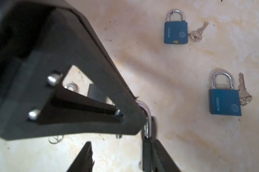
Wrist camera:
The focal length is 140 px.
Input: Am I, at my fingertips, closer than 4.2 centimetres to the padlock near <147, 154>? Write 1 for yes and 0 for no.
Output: 1
